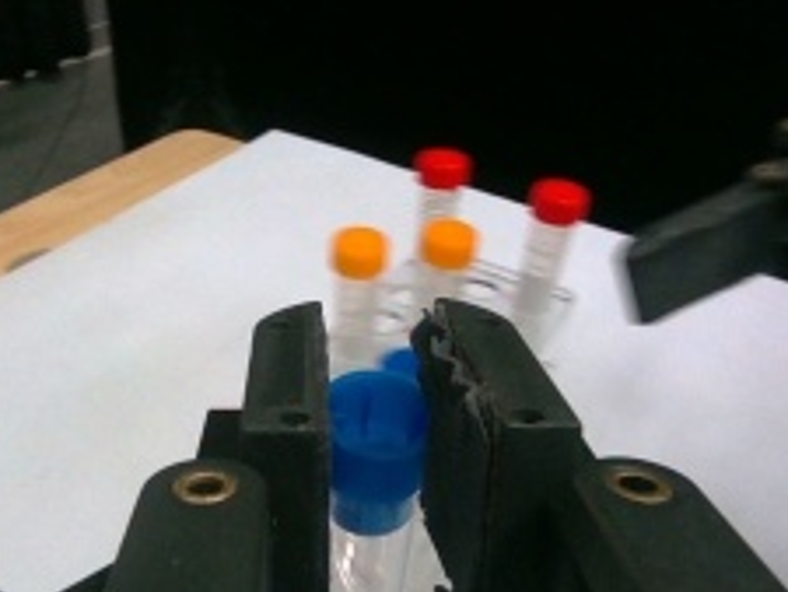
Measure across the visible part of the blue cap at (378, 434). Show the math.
Actual span ≈ 2.0 cm
Opposite edges: (378, 373), (378, 534)
Apparent span = 534 - 373 = 161 px
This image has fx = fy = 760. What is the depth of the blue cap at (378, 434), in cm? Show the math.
Distance = focal length · actual span / apparent span = 760 · 2.0 / 161 = 9.4 cm
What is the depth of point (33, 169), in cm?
194.6
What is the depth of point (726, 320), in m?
0.456
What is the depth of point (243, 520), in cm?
6.3
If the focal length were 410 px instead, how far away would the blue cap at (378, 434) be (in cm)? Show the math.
Distance = focal length · actual span / apparent span = 410 · 2.0 / 161 = 5.1 cm
